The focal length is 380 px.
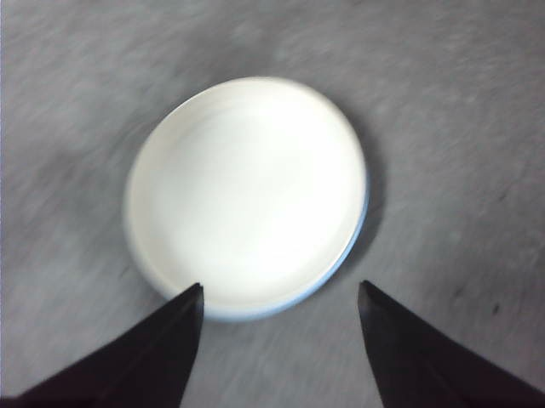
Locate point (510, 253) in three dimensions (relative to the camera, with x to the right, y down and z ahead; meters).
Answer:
(0.158, 0.035, 0.263)

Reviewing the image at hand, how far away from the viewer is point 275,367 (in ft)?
0.928

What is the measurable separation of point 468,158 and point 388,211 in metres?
0.073

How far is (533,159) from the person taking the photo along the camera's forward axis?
0.282 metres

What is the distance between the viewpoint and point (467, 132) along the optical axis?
0.305m

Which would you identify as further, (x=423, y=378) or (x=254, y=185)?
(x=254, y=185)

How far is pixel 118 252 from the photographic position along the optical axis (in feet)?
1.188

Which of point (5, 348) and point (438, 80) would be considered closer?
point (438, 80)

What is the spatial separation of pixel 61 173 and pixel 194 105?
0.179 meters

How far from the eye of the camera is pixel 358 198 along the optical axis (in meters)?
0.284

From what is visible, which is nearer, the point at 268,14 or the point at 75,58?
the point at 268,14

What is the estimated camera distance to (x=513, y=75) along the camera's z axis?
12.25 inches

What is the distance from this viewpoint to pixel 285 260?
301 mm

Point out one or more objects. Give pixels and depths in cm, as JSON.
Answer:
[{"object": "blue plate", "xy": [357, 227], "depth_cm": 27.5}, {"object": "desk", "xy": [459, 102], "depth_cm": 31.6}, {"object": "white plate", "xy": [248, 195], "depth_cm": 33.5}]

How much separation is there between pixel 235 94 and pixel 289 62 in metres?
0.071

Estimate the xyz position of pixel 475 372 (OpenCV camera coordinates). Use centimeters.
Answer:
(3.7, 3.2, 7.3)

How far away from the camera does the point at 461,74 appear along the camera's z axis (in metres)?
0.325

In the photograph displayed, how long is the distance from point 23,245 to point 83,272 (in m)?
0.091
